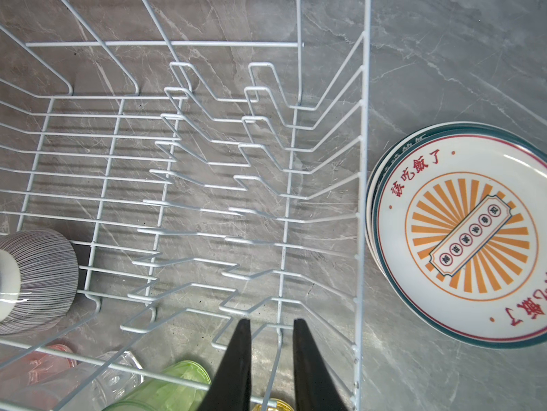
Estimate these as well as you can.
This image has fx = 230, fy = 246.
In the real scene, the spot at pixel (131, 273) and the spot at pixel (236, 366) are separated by 9.9 in, point to point.
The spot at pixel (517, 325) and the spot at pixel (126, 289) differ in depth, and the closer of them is the spot at pixel (517, 325).
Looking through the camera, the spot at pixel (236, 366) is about 2.7 in away.
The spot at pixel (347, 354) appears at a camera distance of 9.7 in.
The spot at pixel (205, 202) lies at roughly 11.4 in from the camera.
